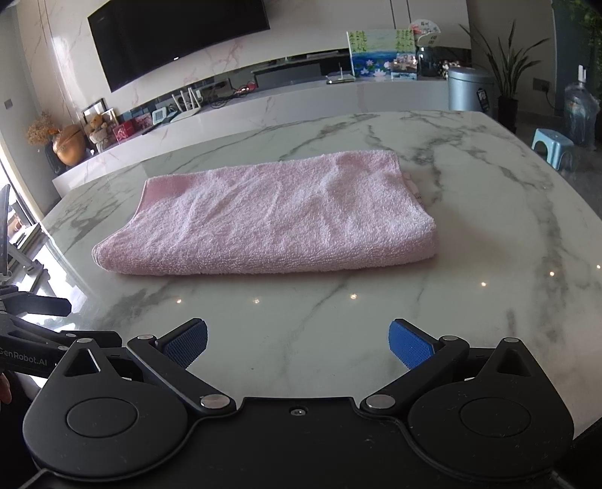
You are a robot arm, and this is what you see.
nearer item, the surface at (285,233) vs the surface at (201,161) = The surface at (285,233)
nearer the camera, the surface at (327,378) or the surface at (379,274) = The surface at (327,378)
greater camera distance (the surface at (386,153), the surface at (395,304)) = The surface at (386,153)
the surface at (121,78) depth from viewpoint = 130cm
